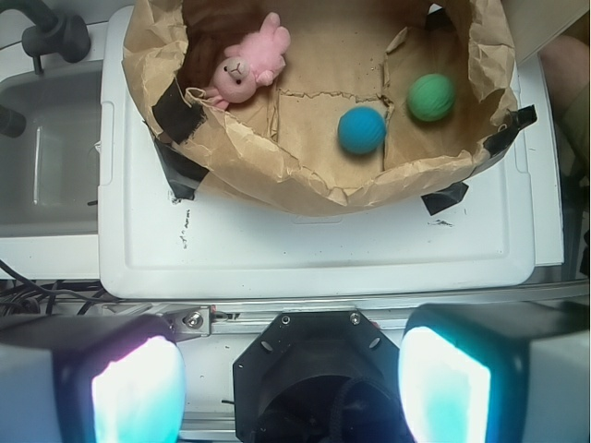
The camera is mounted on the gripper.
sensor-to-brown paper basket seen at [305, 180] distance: 6 inches.
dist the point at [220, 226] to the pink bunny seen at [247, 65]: 6 inches.
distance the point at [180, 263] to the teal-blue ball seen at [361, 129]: 8 inches.
